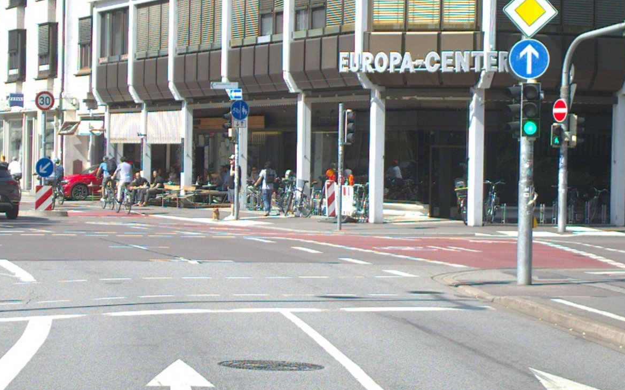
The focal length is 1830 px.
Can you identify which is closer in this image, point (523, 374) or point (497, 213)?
point (523, 374)

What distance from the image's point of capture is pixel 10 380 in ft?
44.7

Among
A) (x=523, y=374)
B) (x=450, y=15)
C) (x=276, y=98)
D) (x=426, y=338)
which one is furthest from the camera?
(x=276, y=98)

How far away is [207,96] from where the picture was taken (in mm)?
63424

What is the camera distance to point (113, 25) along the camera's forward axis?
70.2m

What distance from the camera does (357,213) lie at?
51.3m

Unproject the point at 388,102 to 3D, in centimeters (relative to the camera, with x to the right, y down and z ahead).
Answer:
(211, -255, 5078)

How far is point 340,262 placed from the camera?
104 feet

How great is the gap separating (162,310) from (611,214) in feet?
116

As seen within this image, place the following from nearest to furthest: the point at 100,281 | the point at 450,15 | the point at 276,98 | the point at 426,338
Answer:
the point at 426,338 → the point at 100,281 → the point at 450,15 → the point at 276,98

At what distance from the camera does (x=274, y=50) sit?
5640 centimetres

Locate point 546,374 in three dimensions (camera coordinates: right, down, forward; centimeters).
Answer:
(194, 148, 1520)

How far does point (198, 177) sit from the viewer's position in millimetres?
69976

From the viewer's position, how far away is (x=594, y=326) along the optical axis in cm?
1989

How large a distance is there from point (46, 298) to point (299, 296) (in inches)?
133

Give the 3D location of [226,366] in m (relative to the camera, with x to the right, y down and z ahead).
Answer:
(-0.69, 1.37, 14.65)

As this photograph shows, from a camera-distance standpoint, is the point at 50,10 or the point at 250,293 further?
the point at 50,10

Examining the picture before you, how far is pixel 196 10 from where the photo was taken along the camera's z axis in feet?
207

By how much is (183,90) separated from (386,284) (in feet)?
122

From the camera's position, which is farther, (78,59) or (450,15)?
(78,59)

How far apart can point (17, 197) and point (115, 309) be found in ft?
93.7

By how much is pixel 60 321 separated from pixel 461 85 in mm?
31558

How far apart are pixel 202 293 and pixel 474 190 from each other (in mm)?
26698
